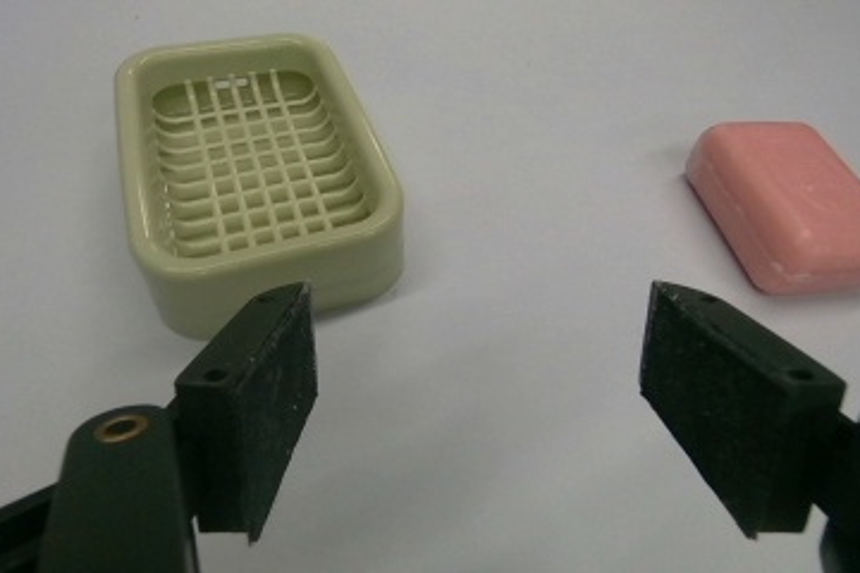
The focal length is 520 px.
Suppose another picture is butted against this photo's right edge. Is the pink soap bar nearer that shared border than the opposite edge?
Yes.
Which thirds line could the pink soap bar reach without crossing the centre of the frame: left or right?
Right.
